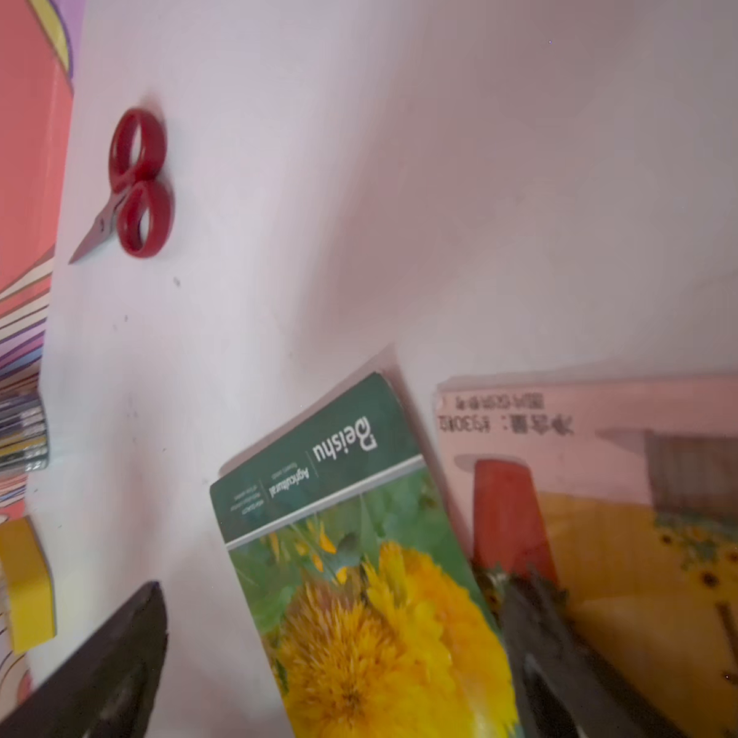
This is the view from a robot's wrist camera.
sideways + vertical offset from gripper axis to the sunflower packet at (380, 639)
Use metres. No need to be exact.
0.01 to the right / 0.04 down
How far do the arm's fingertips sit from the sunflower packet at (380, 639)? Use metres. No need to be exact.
0.04
